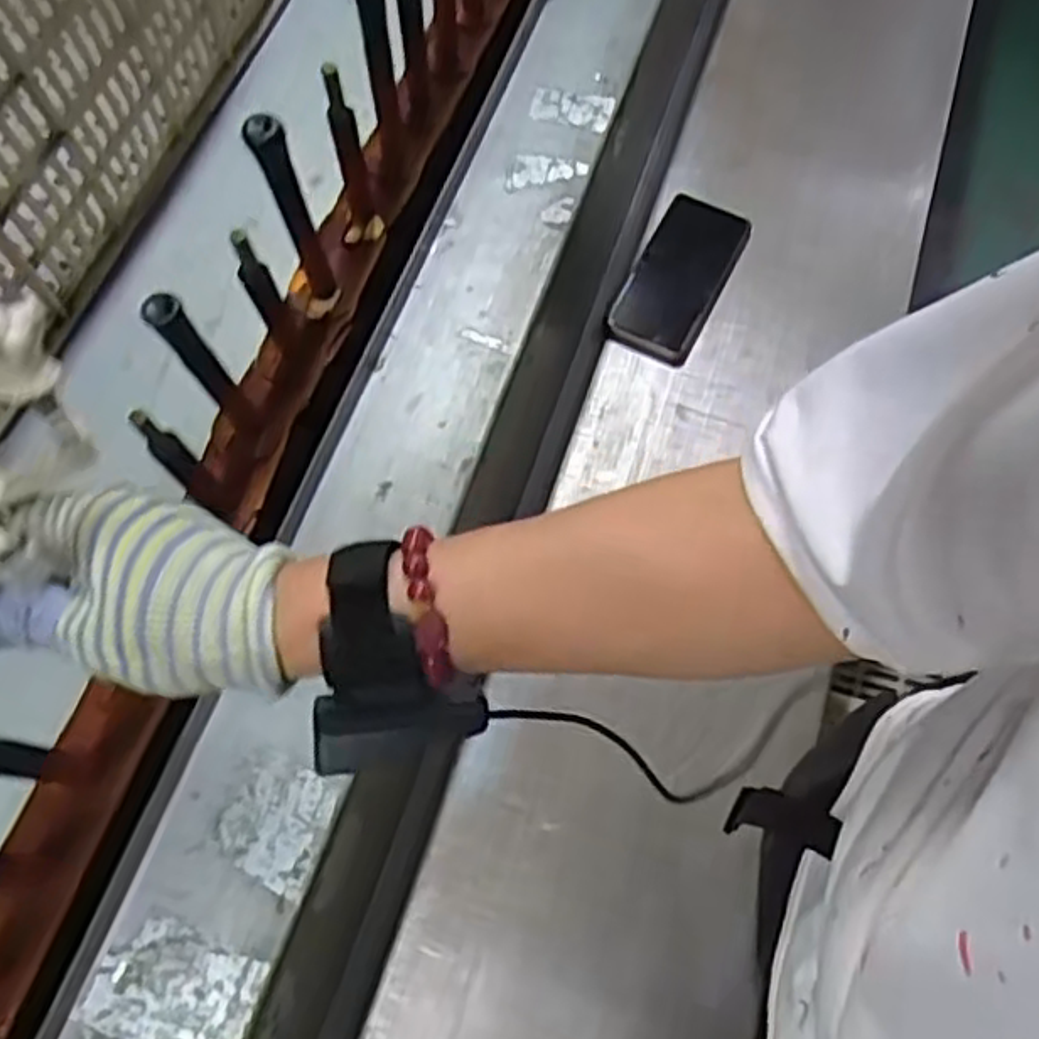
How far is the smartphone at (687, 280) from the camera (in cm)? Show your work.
Opposite edges: (715, 206), (638, 353)
Actual size across the view ≈ 15.0 cm
Size in the image = √((715 - 638)² + (353 - 206)²) = 166 px
Focal length ≈ 980 px
Depth = focal length · actual size / size in the image = 980 · 15.0 / 166 = 88.6 cm
